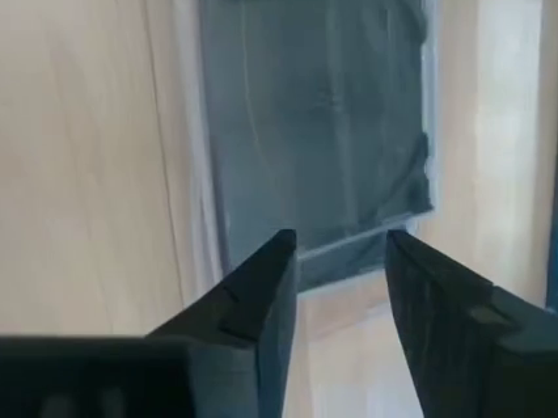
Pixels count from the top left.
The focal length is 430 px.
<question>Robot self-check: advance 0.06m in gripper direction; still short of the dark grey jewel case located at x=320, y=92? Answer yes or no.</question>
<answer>Yes.</answer>
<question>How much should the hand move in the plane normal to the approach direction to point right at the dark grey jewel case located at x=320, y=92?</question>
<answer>0.002m to the right / 0.024m up.</answer>
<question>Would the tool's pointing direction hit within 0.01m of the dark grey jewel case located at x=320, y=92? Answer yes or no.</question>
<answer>No.</answer>
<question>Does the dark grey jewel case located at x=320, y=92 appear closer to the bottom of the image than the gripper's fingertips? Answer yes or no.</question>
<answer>No.</answer>
